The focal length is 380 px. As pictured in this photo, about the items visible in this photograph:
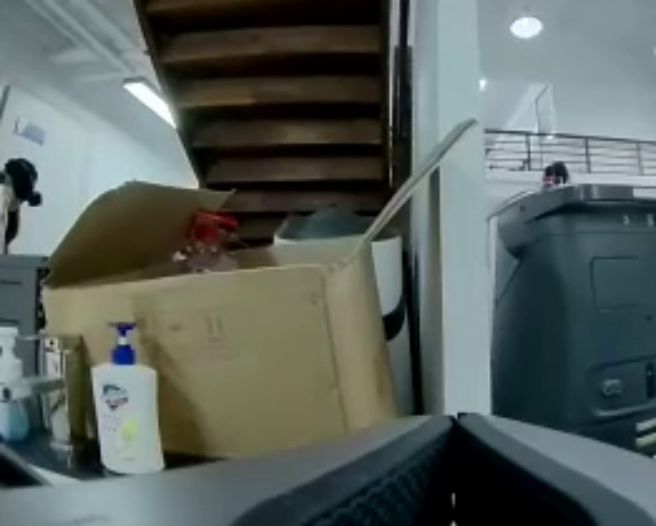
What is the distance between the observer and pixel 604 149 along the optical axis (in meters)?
4.349

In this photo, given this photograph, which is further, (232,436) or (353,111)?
(353,111)

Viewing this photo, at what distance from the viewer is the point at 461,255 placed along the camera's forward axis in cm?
70.8

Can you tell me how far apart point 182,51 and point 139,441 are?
1.943 metres

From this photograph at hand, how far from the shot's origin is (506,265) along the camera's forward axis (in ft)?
3.077

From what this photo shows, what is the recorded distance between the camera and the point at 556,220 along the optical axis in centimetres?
76.9

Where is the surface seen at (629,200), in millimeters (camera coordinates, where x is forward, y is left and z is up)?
(666, -668, 140)

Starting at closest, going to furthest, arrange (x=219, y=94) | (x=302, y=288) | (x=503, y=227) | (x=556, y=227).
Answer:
(x=302, y=288) → (x=556, y=227) → (x=503, y=227) → (x=219, y=94)

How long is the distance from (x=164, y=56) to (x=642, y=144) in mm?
6010

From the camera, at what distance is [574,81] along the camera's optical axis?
14.848ft

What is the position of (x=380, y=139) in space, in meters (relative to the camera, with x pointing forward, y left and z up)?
(2.106, -0.277, 0.702)

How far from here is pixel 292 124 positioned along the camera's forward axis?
2188 millimetres

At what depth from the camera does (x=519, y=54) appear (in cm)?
466.4

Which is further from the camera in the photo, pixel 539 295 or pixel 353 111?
pixel 353 111

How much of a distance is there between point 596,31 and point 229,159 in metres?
5.500

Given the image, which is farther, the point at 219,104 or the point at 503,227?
the point at 219,104

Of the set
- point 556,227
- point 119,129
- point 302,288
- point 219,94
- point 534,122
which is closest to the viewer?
point 302,288

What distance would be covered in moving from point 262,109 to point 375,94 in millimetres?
650

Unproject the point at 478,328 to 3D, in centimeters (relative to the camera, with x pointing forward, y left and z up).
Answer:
(69.1, -28.4, -13.1)

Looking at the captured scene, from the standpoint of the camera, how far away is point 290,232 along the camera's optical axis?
1508 mm

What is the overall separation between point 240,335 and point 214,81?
192.5 centimetres

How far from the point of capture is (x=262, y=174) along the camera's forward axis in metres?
2.429

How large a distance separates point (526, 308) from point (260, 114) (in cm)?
187.8
